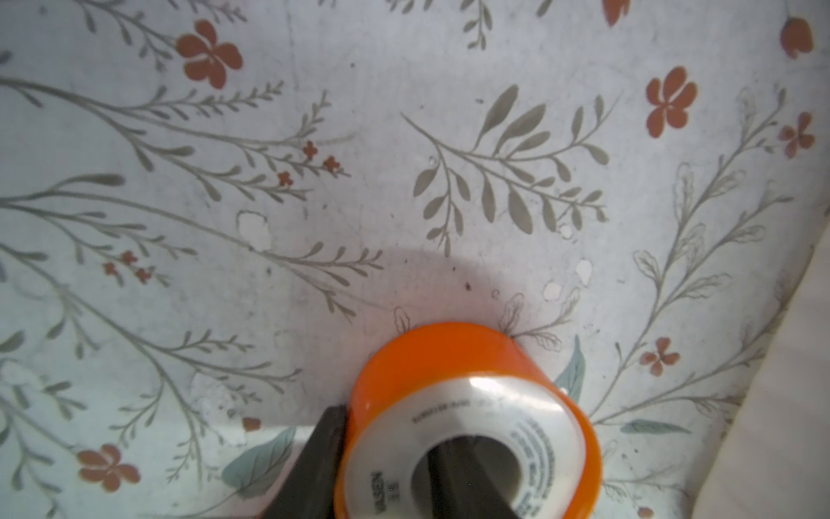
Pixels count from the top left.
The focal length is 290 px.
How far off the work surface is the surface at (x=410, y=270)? 0.0 centimeters
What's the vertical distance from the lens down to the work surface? 8.6 centimeters
